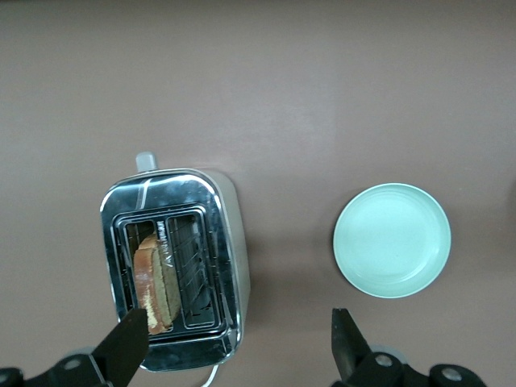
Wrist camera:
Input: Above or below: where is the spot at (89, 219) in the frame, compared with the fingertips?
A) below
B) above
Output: B
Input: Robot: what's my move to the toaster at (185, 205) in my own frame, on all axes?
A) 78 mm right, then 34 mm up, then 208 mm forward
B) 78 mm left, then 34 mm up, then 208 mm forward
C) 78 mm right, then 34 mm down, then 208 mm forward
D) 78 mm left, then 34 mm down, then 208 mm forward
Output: B
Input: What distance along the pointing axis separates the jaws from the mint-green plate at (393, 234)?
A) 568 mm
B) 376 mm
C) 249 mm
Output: B
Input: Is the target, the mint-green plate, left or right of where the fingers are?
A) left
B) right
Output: B
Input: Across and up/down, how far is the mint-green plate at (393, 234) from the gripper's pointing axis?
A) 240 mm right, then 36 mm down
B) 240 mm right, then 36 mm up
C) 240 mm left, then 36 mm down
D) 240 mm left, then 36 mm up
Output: A
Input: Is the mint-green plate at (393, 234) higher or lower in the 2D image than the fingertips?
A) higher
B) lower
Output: A
